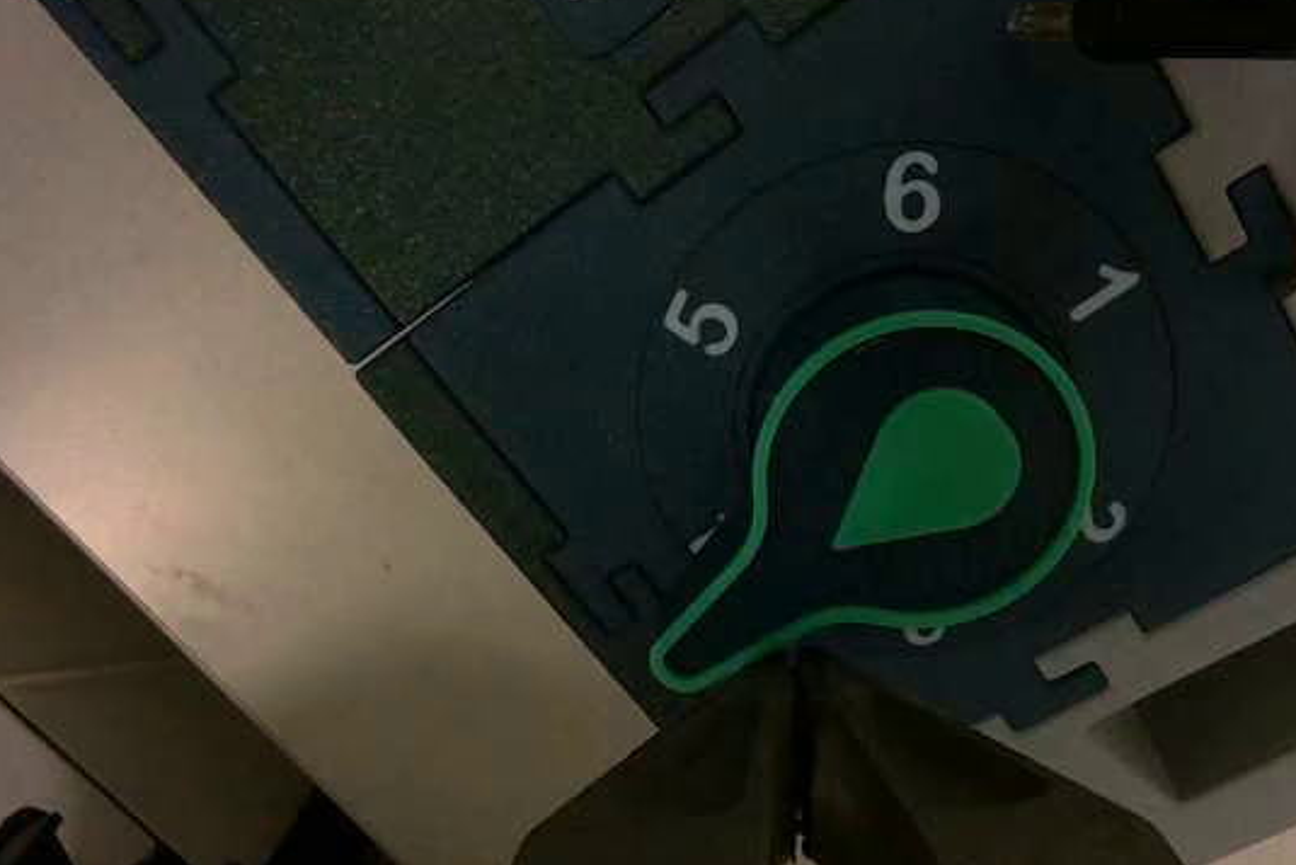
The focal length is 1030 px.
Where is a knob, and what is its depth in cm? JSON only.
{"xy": [909, 495], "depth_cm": 12.5}
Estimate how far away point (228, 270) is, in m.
0.23
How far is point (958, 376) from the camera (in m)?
0.12
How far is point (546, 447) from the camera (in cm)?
14.8
